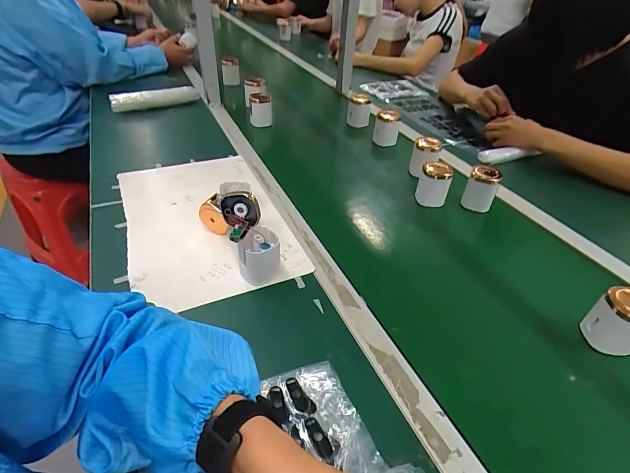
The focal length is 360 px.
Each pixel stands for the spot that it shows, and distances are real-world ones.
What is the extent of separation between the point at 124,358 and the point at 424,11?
1689 mm

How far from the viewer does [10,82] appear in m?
1.094

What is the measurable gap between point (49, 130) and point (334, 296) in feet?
3.828

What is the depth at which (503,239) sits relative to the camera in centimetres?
68.8

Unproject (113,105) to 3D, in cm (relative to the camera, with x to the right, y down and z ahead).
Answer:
(-54.3, -35.2, 98.5)

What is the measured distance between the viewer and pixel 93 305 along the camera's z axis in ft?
1.069

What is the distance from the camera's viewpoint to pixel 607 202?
796 mm

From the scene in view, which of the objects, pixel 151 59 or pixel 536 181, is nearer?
pixel 536 181

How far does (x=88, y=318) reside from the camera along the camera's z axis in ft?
1.009

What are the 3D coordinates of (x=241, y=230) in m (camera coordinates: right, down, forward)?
(-0.101, -0.008, 0.499)

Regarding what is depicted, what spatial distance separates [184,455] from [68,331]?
0.133 m

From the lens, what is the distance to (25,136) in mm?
1152

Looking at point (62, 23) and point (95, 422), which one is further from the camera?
point (62, 23)

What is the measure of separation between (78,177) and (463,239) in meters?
1.236

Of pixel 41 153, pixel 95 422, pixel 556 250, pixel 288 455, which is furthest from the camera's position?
pixel 41 153

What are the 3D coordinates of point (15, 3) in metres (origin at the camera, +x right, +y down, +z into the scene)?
(-0.812, -0.632, 0.995)

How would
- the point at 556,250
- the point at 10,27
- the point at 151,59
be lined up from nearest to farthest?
the point at 556,250 → the point at 10,27 → the point at 151,59

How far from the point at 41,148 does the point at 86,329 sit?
1.200 metres

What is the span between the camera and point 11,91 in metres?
1.116

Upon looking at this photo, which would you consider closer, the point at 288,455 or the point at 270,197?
the point at 288,455

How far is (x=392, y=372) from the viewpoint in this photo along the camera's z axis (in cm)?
42.6

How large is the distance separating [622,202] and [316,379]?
80.4 cm

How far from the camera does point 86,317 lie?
30.7 cm
